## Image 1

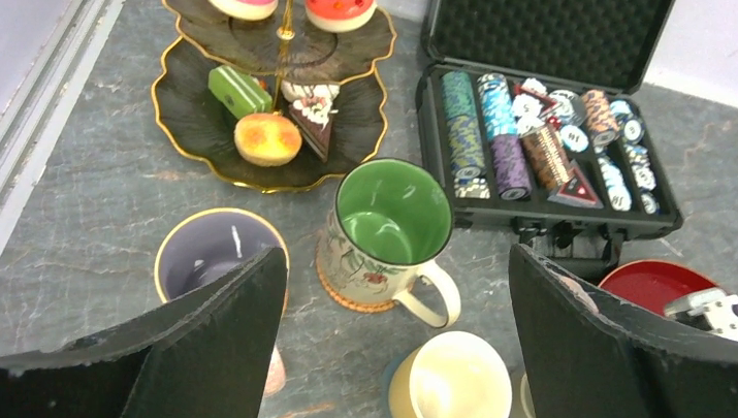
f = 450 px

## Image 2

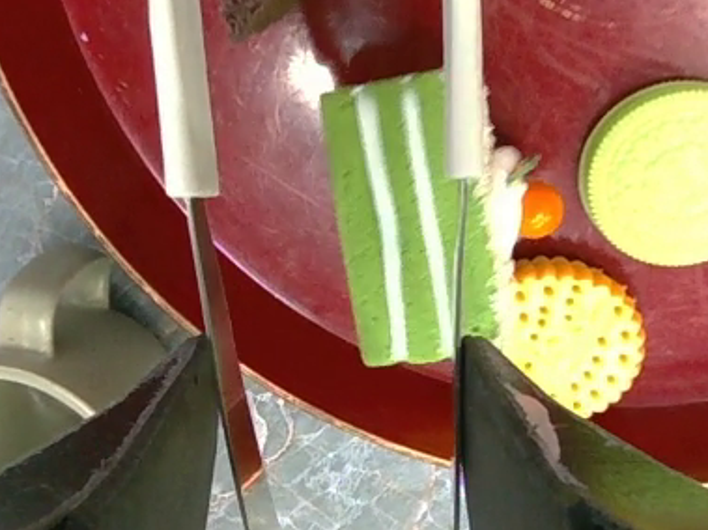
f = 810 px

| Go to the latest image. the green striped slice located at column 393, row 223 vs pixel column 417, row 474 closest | green striped slice located at column 393, row 223 |
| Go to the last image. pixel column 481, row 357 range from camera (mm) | 128 |
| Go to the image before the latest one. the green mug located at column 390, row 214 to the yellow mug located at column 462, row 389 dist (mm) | 181 |
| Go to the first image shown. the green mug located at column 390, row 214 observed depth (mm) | 457 |
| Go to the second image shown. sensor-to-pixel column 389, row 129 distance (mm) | 173 |
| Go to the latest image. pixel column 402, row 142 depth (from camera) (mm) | 173 |
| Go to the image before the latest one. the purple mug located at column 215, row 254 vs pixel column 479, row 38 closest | purple mug located at column 215, row 254 |
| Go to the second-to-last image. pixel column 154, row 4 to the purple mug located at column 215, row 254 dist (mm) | 377 |
